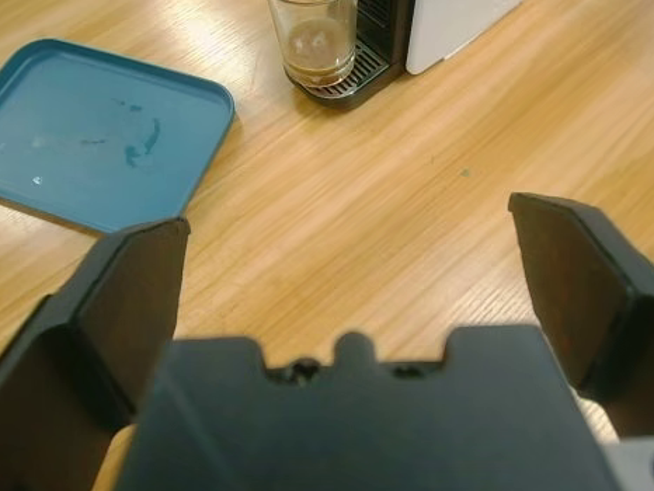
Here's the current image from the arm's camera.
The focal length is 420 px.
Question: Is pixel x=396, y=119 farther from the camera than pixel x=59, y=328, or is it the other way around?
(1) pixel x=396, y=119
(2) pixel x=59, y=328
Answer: 1

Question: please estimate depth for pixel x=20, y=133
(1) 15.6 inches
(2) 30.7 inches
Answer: 1

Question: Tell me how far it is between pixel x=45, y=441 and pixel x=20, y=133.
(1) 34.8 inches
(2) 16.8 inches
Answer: 2

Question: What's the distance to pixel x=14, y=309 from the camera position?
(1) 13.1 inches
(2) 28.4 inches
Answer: 1

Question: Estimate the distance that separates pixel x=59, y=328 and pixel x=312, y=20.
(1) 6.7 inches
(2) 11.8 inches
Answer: 2

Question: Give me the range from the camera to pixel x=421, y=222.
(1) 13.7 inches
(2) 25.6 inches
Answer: 1

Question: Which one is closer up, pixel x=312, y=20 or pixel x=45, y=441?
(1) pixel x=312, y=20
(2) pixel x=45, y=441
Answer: 2

